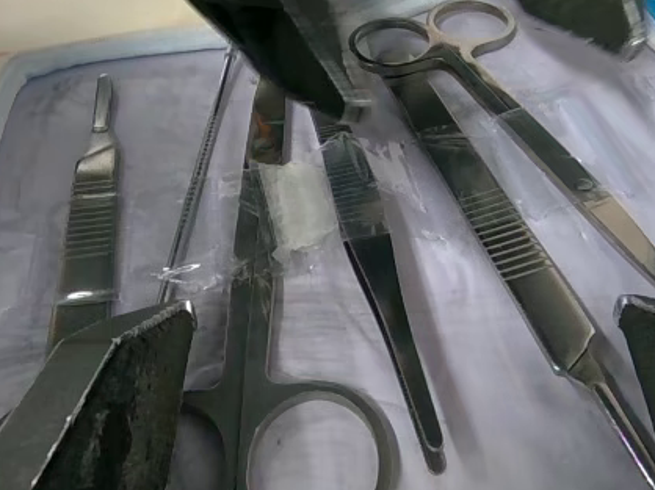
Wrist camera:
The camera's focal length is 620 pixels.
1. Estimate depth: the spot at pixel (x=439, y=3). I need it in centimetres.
16.8 centimetres
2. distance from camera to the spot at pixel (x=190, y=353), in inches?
4.2 inches
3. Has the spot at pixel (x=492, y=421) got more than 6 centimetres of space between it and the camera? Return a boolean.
true
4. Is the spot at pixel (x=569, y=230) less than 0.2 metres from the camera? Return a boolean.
true
